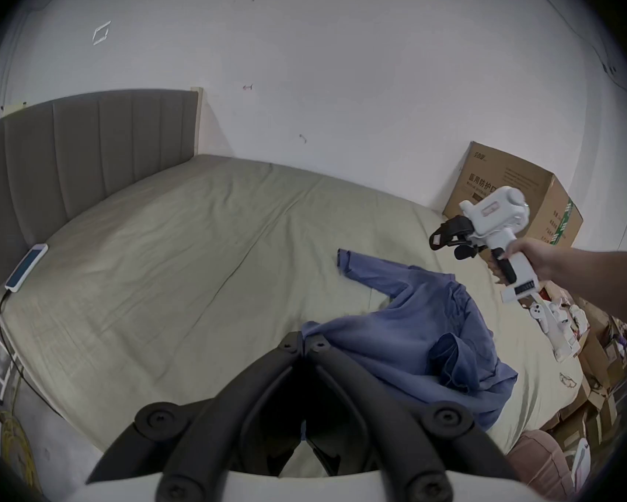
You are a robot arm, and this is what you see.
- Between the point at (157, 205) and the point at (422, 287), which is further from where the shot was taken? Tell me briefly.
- The point at (157, 205) is further.
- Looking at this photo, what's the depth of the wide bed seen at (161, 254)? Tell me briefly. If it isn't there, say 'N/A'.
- The camera is 33.6 cm from the wide bed seen at (161, 254).
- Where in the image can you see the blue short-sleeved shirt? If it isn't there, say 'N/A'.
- (428, 330)
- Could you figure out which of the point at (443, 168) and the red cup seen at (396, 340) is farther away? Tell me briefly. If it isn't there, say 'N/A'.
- N/A
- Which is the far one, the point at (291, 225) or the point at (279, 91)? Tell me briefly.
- The point at (279, 91), it's more distant.
